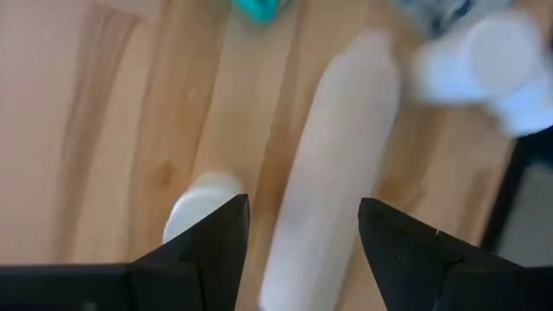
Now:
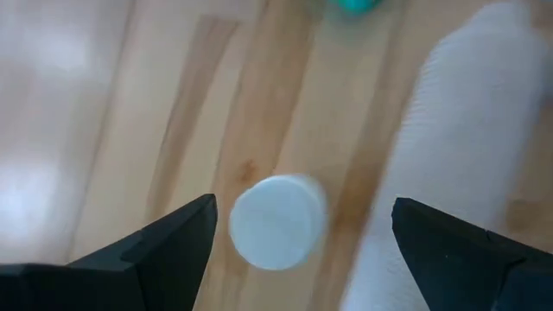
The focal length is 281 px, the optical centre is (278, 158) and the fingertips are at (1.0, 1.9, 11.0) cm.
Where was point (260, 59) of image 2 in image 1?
[168, 58]
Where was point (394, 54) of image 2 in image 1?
[295, 63]
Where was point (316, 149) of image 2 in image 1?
[232, 147]
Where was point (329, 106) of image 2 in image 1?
[241, 107]
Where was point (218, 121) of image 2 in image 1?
[128, 123]
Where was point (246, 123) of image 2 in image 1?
[160, 124]
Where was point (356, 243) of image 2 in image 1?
[273, 227]
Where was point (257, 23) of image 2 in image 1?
[161, 21]
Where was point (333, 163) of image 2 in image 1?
[249, 158]
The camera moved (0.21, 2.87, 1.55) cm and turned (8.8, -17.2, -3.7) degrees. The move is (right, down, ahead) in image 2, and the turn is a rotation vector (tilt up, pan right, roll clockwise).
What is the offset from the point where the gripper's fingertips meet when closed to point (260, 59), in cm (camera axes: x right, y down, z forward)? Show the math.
In image 1: (168, 58)
Lens distortion: small
Corrected for the turn = (168, 58) rotated by (-8.8, 17.2, 3.7) degrees = (265, 106)
Disparity in y = 106 - 59 = 47 px
Pixels from centre = 106 - 158 = -52 px
Depth = (focal length × move down - pixels from centre × move ahead) / disparity = (281 × 2.87 - (-52) × 1.55) / 47 = (806.47 - (-80.6)) / 47 = 887.07 / 47 = 18.9 cm
Right of the camera = (x - centre x) × depth / focal length = (260 - 278) × 18.9 / 281 = -1.2 cm
Down from the camera = (y - centre y) × depth / focal length = (59 - 158) × 18.9 / 281 = -6.7 cm
From the fingertips = (right, down, depth) - fingertips = (-1.2, -6.7, 18.9) - (1.0, 1.9, 11.0) = (-2.2, -8.6, 7.9) cm
Would closing now pinch that exact spot? no
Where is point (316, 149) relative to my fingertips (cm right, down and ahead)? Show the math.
In image 1: (232, 147)
Lens distortion: small
Corrected for the turn = (232, 147) rotated by (-8.8, 17.2, 3.7) degrees = (316, 190)
Disparity in y = 190 - 149 = 41 px
Pixels from centre = 190 - 158 = 32 px
Depth = (focal length × move down - pixels from centre × move ahead) / disparity = (281 × 2.87 - 32 × 1.55) / 41 = (806.47 - 49.6) / 41 = 756.87 / 41 = 18.5 cm
Right of the camera = (x - centre x) × depth / focal length = (316 - 278) × 18.5 / 281 = 2.5 cm
Down from the camera = (y - centre y) × depth / focal length = (149 - 158) × 18.5 / 281 = -0.6 cm
From the fingertips = (right, down, depth) - fingertips = (2.5, -0.6, 18.5) - (1.0, 1.9, 11.0) = (1.5, -2.5, 7.5) cm
Would closing now pinch that exact spot? no
